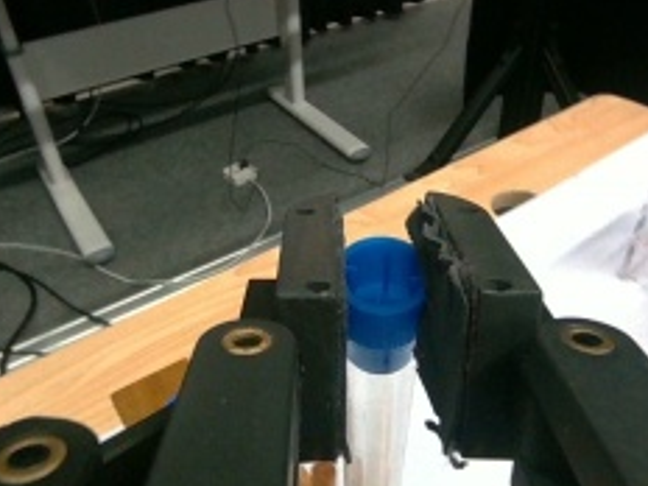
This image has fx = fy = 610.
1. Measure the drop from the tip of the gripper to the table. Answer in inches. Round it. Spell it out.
eight inches
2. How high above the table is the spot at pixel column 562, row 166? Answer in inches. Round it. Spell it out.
zero inches
